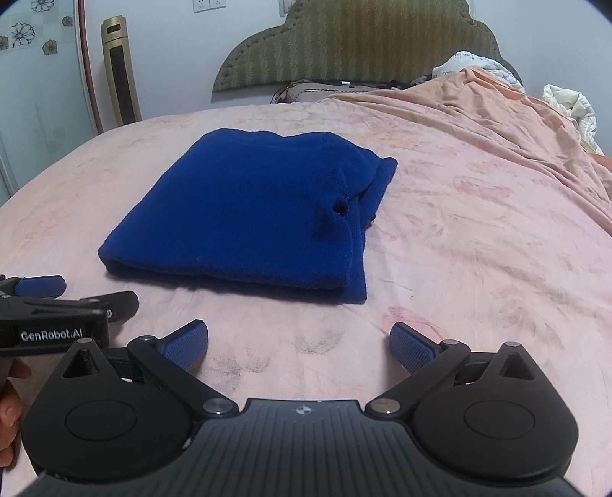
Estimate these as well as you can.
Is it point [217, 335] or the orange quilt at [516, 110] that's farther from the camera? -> The orange quilt at [516, 110].
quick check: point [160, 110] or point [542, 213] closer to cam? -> Point [542, 213].
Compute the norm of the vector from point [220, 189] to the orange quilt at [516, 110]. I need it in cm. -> 72.6 cm.
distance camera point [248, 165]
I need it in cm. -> 26.4 cm.
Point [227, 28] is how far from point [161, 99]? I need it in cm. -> 52.4 cm.
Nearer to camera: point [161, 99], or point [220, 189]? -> Point [220, 189].
